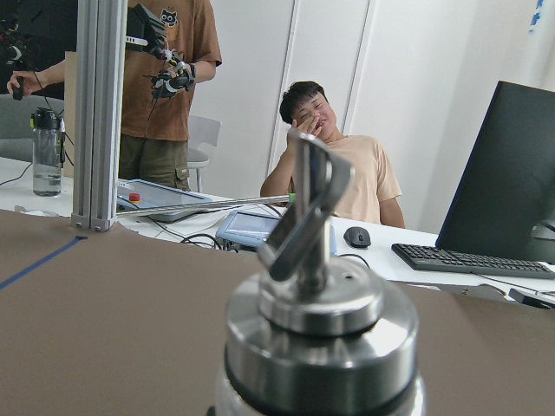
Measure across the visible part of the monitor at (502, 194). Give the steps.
Actual size ≈ 32.2 cm
Endpoints: (495, 255), (517, 84)
Size in pixels = sqrt((517 - 495)^2 + (255 - 84)^2) = 172 px
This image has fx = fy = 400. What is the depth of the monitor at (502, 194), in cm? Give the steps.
Depth = focal length * actual size / size in pixels = 400 * 32.2 / 172 = 74.9 cm
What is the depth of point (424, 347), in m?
0.50
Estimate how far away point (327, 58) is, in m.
2.39
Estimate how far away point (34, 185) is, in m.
1.11
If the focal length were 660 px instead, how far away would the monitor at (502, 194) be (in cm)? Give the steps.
Depth = focal length * actual size / size in pixels = 660 * 32.2 / 172 = 123.6 cm
